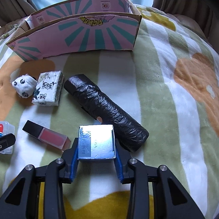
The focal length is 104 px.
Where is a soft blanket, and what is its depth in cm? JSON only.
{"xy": [170, 55], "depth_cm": 17.9}
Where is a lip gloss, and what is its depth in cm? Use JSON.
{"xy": [48, 134], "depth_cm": 13.3}
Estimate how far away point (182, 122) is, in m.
0.128
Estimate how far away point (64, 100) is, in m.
0.167
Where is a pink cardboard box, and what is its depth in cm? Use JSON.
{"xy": [88, 37], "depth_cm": 16.2}
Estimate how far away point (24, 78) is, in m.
0.154
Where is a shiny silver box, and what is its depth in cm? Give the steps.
Pixel: (96, 142)
Opposite edges: (78, 143), (114, 141)
Size in the image = √((114 - 78)² + (143 - 141)²) = 36 px
True size ≈ 3.7 cm
Depth = focal length · true size / size in the image = 104 · 3.7 / 36 = 10.7 cm
